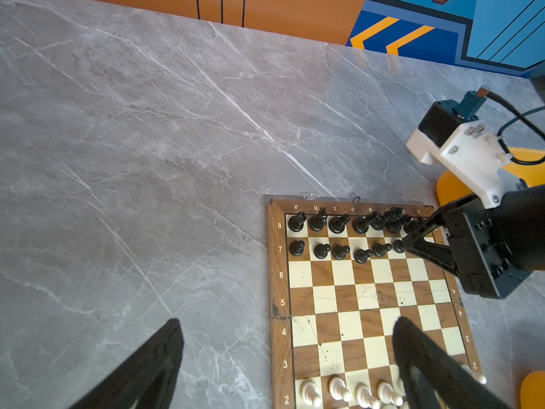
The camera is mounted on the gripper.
Question: left shift needed to align gripper with the board located at (339,303)?
A: Yes
B: No
Answer: B: No

Question: does the white pawn located at (341,394) fall within 35 centimeters of gripper tips
A: Yes
B: No
Answer: A: Yes

Question: How far apart are the jaw tips and the black pawn located at (339,252)?
A: 17 centimeters
B: 37 centimeters
Answer: A: 17 centimeters

Question: From the tips of the fingers, how far forward along the approach axis is the board located at (339,303)?
A: 24 centimeters
B: 3 centimeters
C: 11 centimeters
D: 5 centimeters
Answer: C: 11 centimeters

